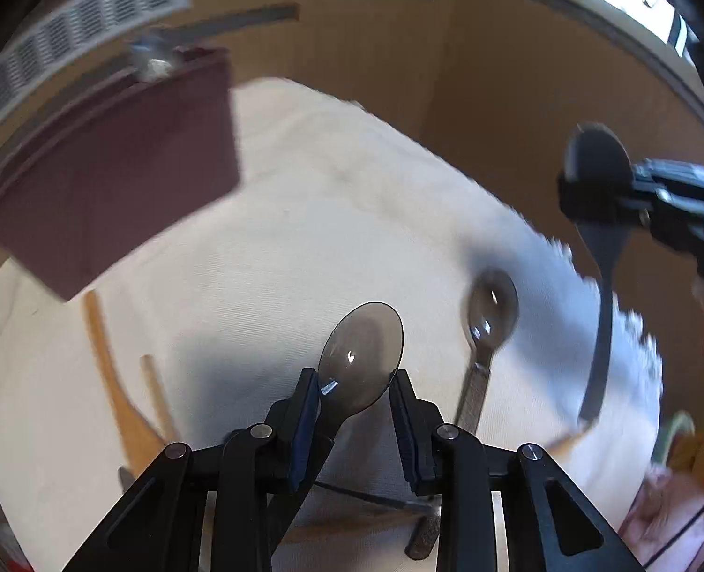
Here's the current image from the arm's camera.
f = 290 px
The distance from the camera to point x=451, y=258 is 176 millimetres.
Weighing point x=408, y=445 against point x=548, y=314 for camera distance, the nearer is point x=408, y=445.
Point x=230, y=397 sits 125 millimetres from the camera.
